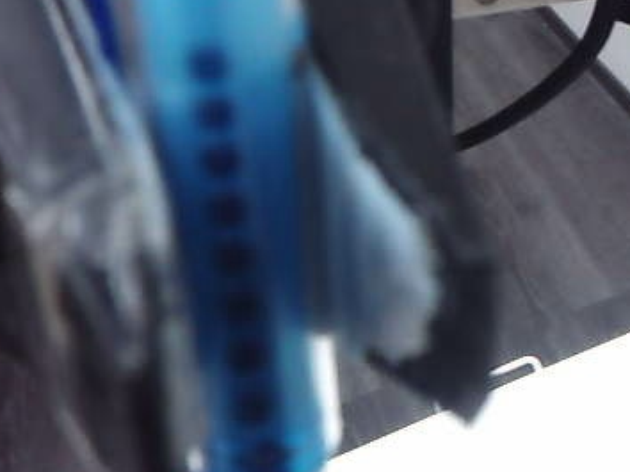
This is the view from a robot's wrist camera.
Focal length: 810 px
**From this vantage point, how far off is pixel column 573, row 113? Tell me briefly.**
Maybe 5.6 feet.

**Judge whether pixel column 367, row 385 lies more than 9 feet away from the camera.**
no

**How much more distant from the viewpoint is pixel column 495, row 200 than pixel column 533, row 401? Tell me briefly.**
by 3.3 feet

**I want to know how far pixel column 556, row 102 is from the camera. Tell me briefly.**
Close to 5.7 feet.

